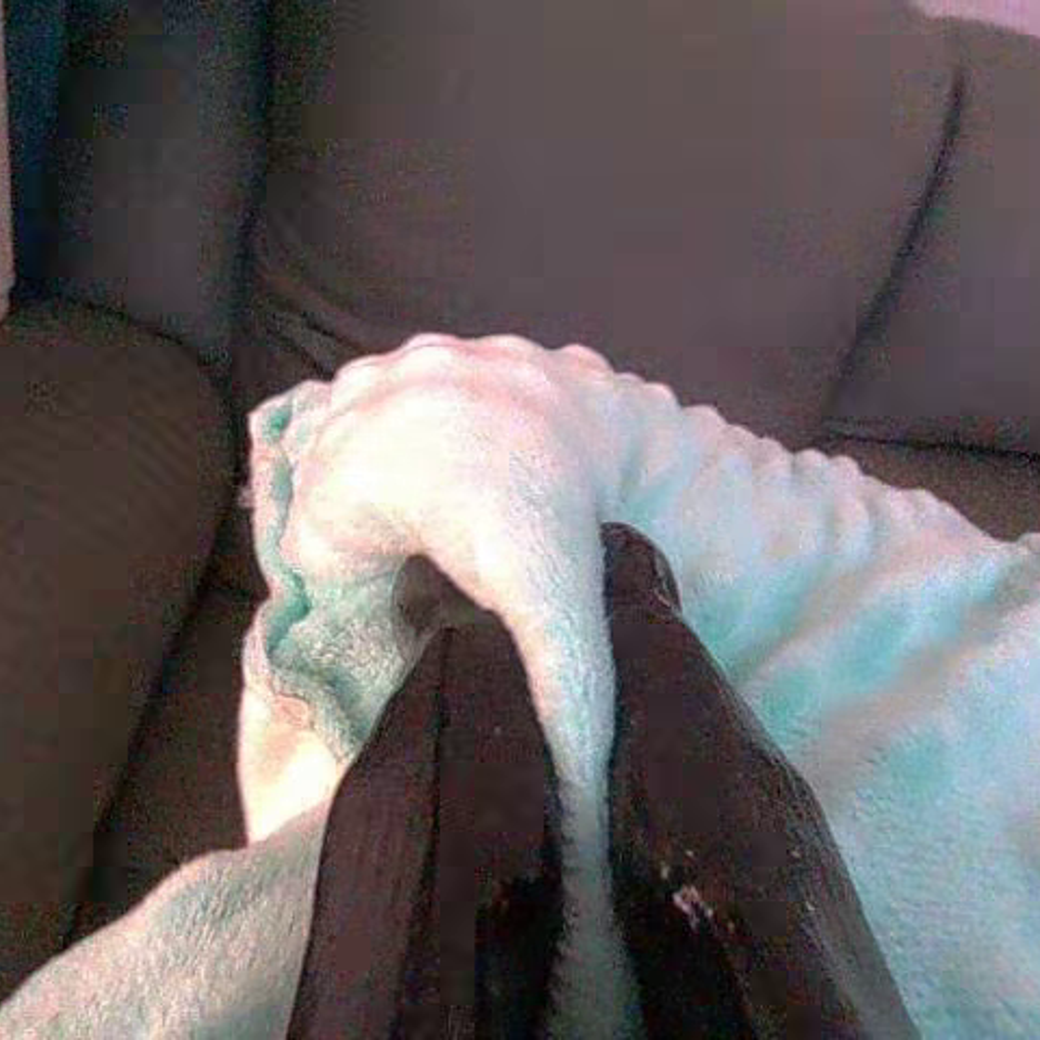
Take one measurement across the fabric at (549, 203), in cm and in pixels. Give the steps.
Physical size ≈ 47.6 cm
Opposite edges: (267, 185), (907, 226)
Apparent size = √((907 − 267)² + (226 − 185)²) = 641 px
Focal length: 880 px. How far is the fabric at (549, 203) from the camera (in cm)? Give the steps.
Depth = focal length × physical size / apparent size = 880 × 47.6 / 641 = 65.3 cm
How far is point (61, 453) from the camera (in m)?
0.48
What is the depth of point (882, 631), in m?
0.12
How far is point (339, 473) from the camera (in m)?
0.11
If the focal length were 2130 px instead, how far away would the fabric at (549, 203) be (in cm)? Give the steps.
Depth = focal length × physical size / apparent size = 2130 × 47.6 / 641 = 158.2 cm
